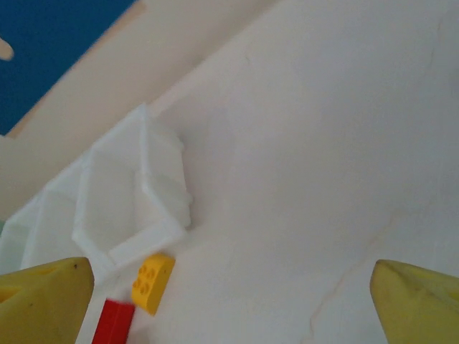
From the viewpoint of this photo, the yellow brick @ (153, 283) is 30.4 centimeters away.
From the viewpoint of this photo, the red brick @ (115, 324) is 30.8 centimeters away.
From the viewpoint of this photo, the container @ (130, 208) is 39.9 centimeters away.
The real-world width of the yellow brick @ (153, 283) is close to 3.5 centimeters.
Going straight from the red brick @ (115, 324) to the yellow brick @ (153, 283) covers 6.4 centimeters.
